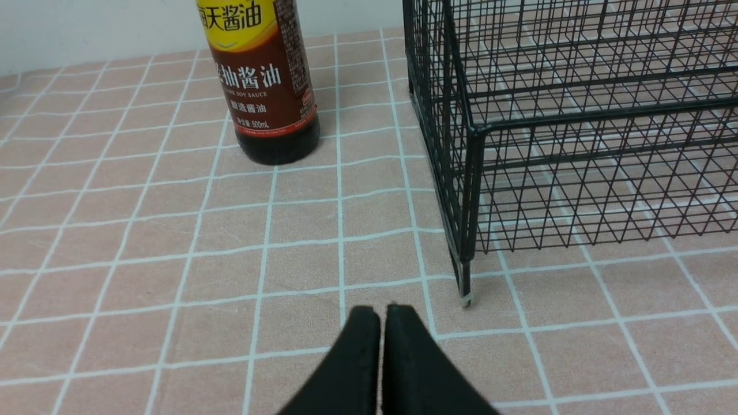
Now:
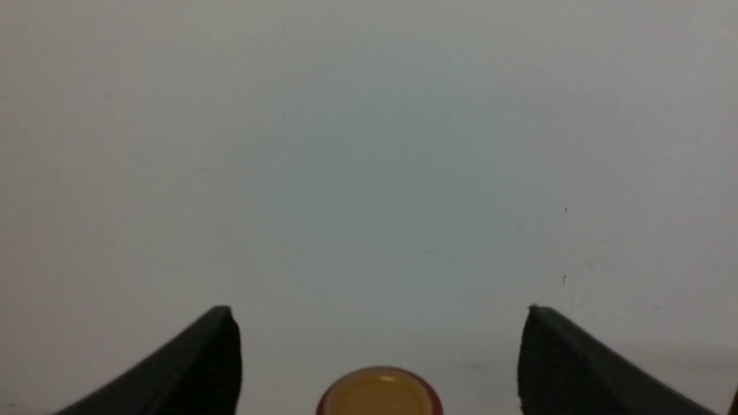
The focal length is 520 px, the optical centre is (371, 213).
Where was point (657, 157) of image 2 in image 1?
out of view
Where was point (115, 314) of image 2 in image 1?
out of view
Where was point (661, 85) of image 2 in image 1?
out of view
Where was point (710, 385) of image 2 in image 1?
out of view
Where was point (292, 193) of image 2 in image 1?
out of view
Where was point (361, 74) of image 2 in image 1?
out of view
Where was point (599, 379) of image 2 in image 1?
on the gripper
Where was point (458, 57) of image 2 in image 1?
out of view
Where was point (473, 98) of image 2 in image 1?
out of view
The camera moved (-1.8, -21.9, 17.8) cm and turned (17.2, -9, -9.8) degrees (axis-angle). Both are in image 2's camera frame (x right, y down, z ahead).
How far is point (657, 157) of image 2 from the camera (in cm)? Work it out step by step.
Match in image 1: out of view, so can't triangulate
Depth: about 29.0 cm
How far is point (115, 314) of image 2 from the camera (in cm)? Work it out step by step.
Match in image 1: out of view, so can't triangulate
Depth: about 39.2 cm
